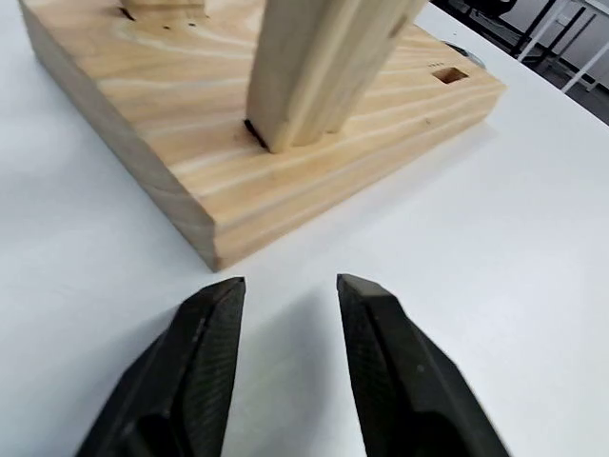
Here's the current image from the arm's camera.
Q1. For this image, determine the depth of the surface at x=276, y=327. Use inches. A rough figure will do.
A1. 4

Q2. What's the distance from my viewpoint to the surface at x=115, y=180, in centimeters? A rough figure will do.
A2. 12

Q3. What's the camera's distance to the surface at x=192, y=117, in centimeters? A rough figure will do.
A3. 10

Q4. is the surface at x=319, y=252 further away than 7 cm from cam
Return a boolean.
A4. True

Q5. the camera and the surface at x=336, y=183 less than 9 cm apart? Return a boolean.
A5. False

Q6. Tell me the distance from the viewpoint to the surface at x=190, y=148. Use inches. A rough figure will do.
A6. 4

